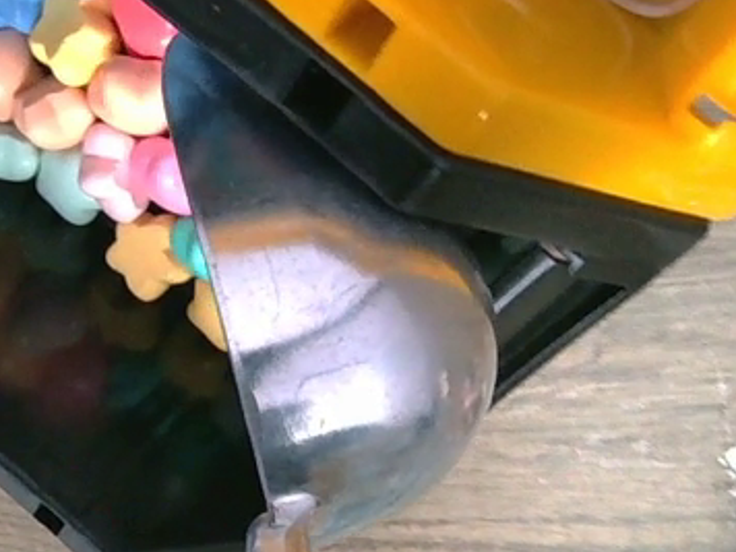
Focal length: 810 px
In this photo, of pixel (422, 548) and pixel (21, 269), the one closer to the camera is pixel (21, 269).
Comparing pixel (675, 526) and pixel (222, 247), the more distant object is pixel (675, 526).
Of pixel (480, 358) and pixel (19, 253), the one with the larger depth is pixel (19, 253).
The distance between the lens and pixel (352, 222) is 10 cm.
